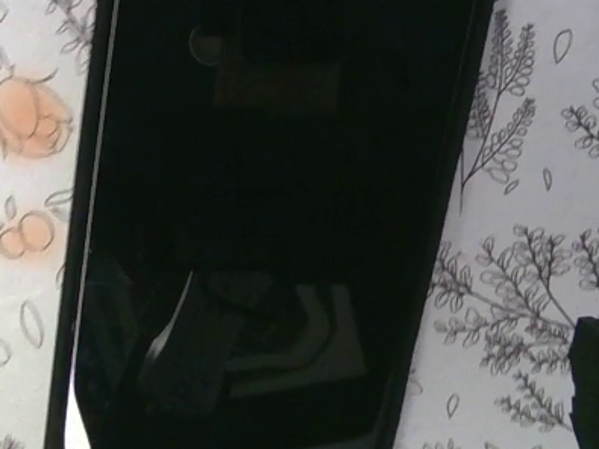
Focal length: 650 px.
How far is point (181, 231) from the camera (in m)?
0.14
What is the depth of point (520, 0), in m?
0.14
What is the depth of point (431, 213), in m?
0.14
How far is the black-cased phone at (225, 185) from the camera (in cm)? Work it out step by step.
True span ≈ 7.9 cm
Edges: (78, 166), (445, 215)
Span in the image = sqrt((445 - 78)^2 + (215 - 166)^2) = 370 px
Depth = focal length * true span / span in the image = 650 * 7.9 / 370 = 13.9 cm
